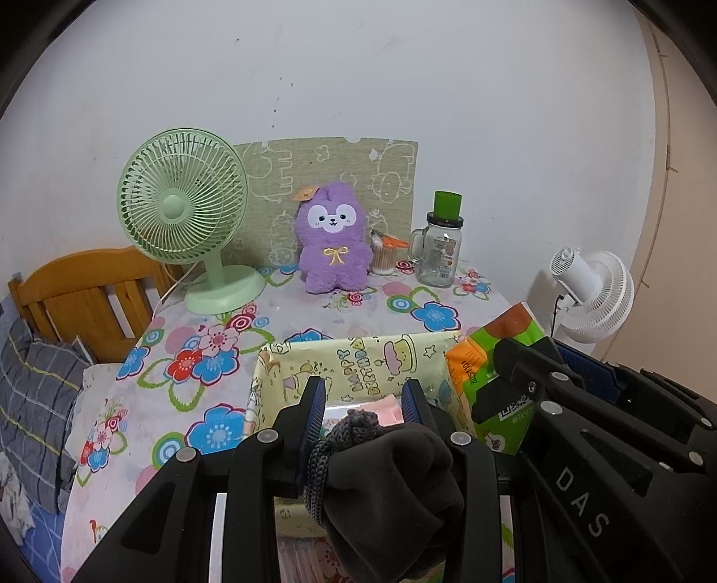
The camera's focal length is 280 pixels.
Estimate the camera-relative 3D coordinates of the green desk fan. Units: cm. Axes: x right, y down, z forward.
Answer:
(-24.0, -17.0, 28.6)
What would the coordinates of the green lid be in the camera's reference frame (x right, y down, z forward), in cm?
Answer:
(15.5, -19.9, 45.5)
What is the position of the purple plush bunny expressed in the camera frame? Axes: x right, y down, z forward. Answer in cm.
Answer:
(-5.7, -15.9, 48.2)
